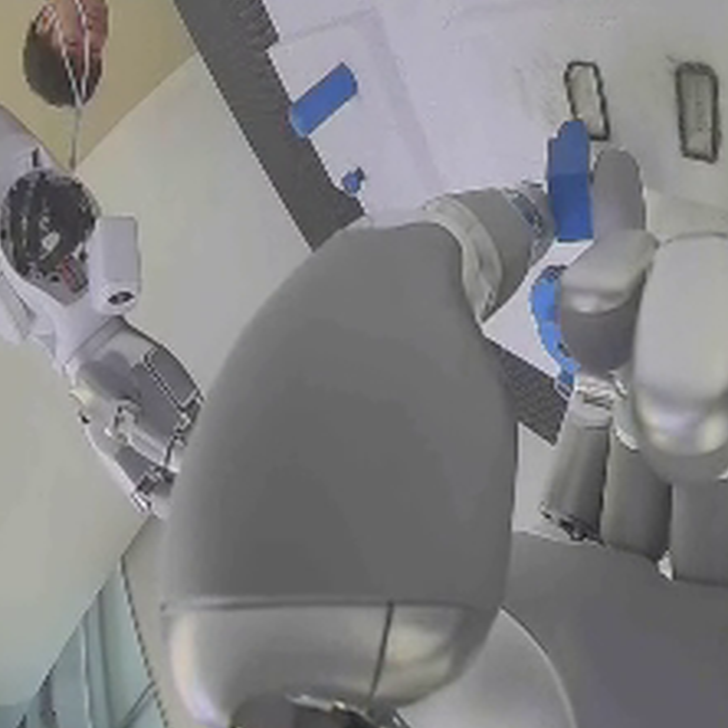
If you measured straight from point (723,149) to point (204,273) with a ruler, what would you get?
Approximately 149.5cm.
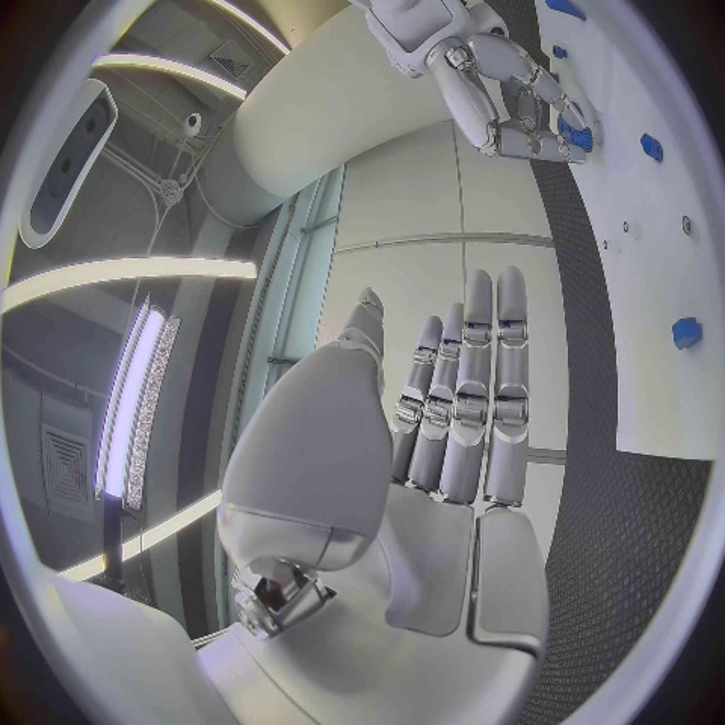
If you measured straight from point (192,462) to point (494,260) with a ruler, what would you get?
Approximately 230.1cm.
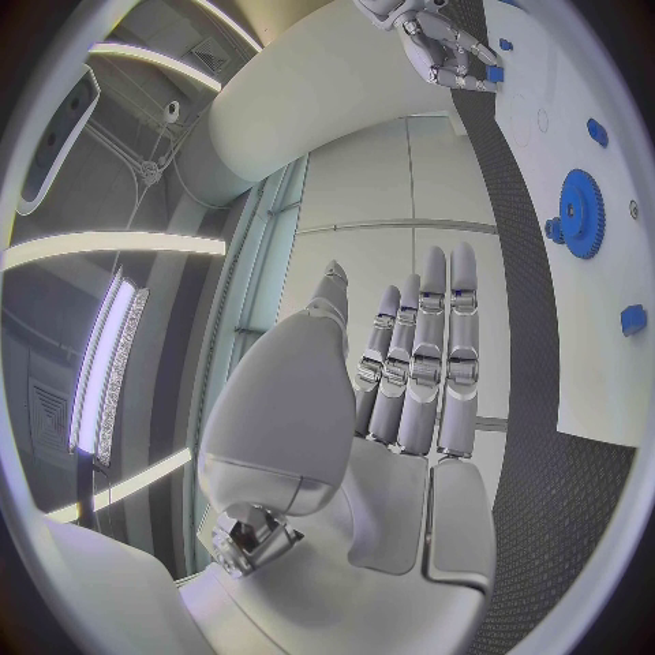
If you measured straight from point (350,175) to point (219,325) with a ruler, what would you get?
Approximately 136.9cm.
